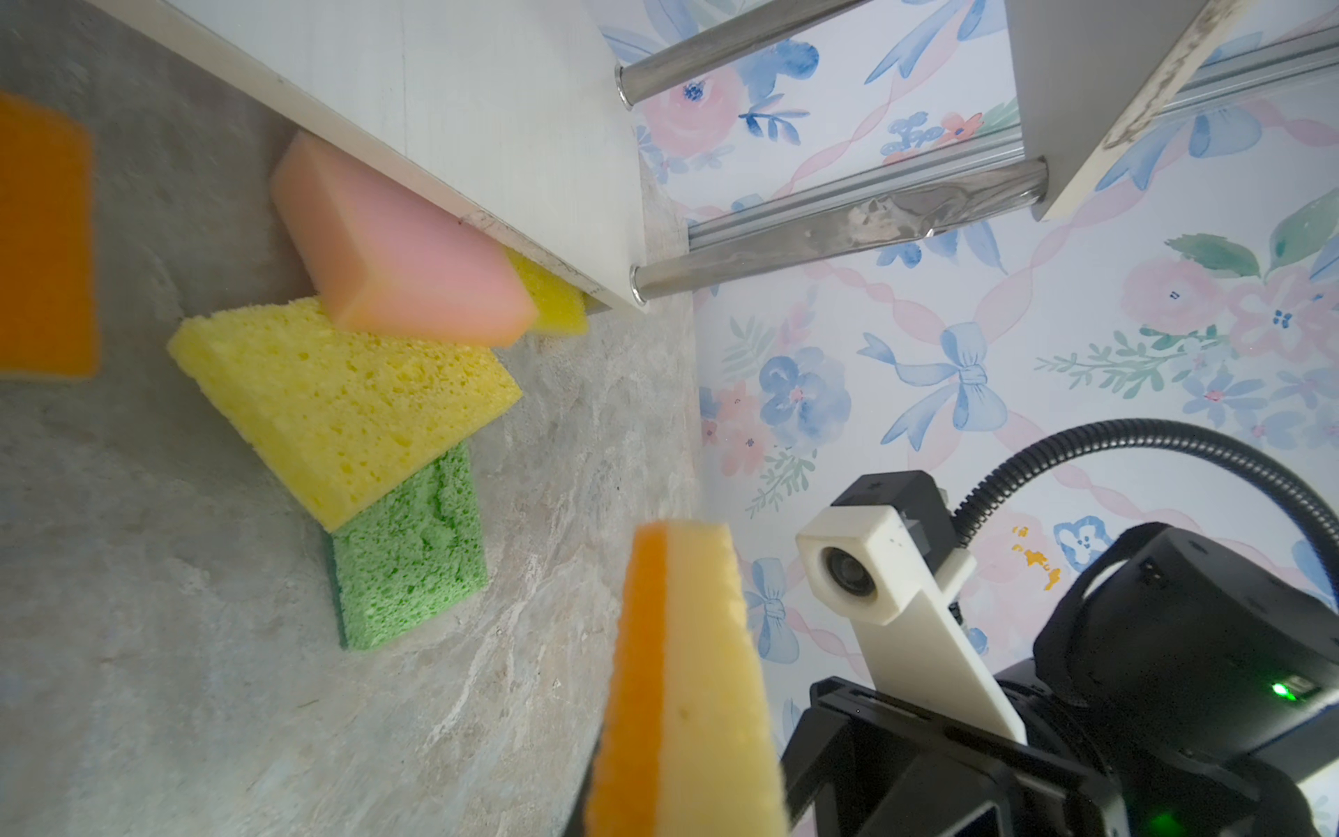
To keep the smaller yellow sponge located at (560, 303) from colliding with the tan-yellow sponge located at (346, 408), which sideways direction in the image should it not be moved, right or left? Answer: left
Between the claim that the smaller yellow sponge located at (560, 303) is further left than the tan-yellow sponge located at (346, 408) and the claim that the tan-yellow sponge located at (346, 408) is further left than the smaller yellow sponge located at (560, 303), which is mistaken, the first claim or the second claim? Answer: the first claim
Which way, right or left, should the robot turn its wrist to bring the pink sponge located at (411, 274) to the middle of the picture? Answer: left
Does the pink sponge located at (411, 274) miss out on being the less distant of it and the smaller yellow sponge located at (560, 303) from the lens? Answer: no
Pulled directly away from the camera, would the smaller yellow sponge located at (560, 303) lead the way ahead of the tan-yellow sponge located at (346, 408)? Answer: yes
